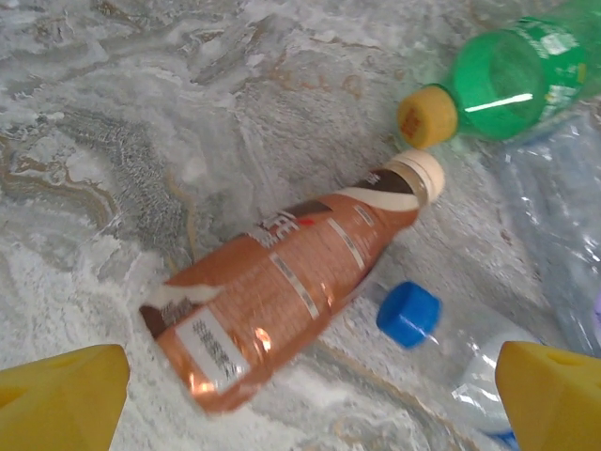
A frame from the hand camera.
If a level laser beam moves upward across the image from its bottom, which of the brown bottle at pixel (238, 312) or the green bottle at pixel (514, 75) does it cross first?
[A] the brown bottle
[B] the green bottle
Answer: A
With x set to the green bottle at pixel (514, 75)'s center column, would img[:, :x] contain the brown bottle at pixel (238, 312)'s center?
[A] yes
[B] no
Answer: A
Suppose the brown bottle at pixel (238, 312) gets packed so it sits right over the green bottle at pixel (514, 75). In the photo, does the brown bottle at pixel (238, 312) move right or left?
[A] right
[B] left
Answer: A
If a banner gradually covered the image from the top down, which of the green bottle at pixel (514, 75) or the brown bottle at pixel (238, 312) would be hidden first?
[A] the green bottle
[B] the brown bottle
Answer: A
